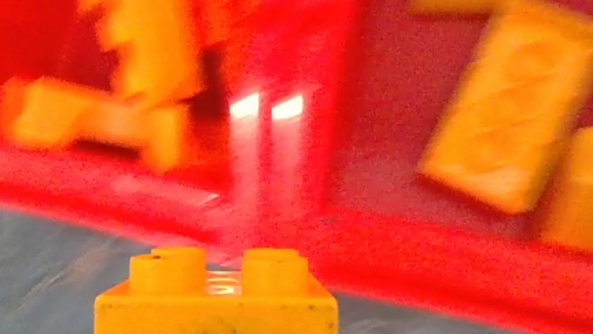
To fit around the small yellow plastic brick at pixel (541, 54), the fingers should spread 4 cm.
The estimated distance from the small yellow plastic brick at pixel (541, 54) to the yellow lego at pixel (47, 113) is 16 cm.
